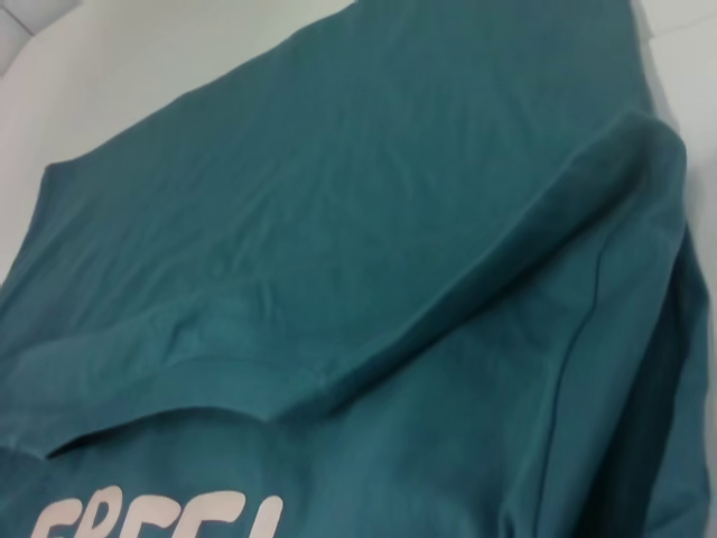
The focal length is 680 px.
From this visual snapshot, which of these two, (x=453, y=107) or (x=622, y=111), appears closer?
(x=622, y=111)

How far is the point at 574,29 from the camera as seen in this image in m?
0.357

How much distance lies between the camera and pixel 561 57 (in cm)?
35.0

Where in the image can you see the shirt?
[370, 270]

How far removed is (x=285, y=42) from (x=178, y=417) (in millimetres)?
332

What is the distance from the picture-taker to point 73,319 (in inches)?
18.96

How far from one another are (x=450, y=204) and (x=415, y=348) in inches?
3.09

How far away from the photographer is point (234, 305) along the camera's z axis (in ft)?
1.260

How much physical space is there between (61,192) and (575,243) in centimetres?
51.7

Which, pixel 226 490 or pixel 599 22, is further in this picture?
pixel 599 22

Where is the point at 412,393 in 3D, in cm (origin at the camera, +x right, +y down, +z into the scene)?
(1.9, 4.9, 27.5)

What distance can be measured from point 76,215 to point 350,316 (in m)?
0.363

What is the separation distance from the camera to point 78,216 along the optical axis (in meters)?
0.585

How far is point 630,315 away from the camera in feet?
0.798

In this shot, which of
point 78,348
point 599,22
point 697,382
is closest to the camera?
point 697,382

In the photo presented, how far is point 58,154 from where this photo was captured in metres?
0.713

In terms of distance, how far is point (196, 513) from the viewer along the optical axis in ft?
1.001

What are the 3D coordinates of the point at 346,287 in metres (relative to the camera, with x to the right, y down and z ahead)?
(-0.009, 0.008, 0.338)
